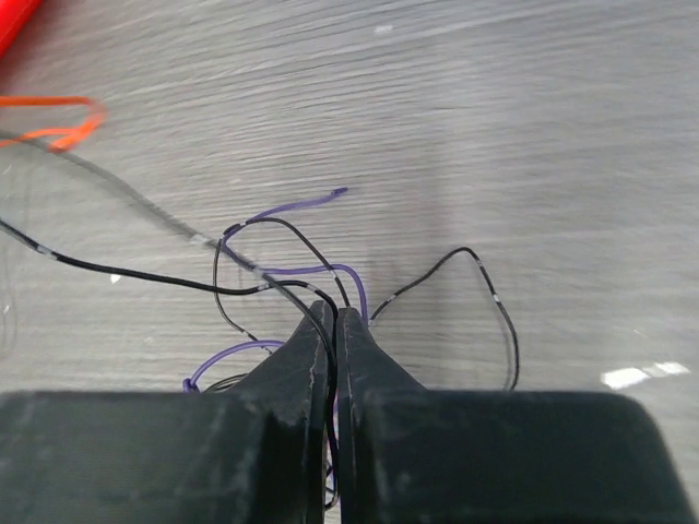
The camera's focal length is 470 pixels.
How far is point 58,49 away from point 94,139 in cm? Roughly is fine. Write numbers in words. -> Six centimetres
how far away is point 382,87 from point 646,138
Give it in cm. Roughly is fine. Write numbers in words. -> Ten centimetres
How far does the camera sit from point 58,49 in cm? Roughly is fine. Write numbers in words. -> Twenty-five centimetres
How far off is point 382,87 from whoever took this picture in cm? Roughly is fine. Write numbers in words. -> Twenty centimetres
